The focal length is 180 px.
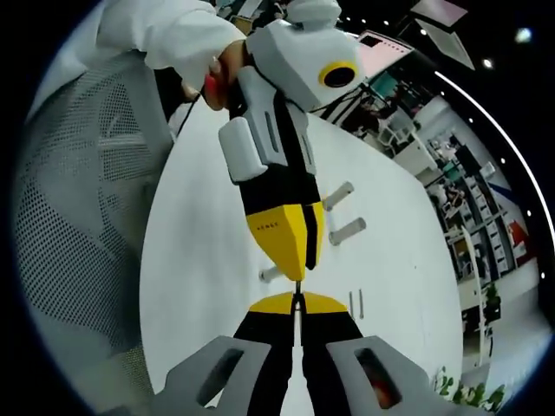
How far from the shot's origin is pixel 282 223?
93mm

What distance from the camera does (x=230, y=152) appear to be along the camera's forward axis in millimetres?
88

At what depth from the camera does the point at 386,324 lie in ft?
0.88

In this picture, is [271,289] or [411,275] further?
[411,275]

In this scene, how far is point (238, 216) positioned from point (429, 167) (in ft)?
13.47

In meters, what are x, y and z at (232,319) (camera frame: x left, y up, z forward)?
(0.062, -0.118, 0.171)

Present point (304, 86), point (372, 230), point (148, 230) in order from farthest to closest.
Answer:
1. point (372, 230)
2. point (148, 230)
3. point (304, 86)

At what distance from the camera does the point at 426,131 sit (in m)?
3.77

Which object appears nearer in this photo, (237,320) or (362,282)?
(237,320)

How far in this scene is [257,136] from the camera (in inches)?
3.32

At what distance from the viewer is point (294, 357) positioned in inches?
6.86

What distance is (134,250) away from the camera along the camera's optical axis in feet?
0.60

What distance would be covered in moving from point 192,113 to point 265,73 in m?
0.28

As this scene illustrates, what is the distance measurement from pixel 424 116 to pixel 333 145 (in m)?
5.52

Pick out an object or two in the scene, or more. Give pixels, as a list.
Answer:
- cotter pin [297,300]

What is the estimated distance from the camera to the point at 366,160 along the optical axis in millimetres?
546

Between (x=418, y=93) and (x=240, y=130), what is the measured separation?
608.2 cm

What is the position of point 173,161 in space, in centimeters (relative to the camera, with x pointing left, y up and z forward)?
(16.9, 7.3, 22.2)
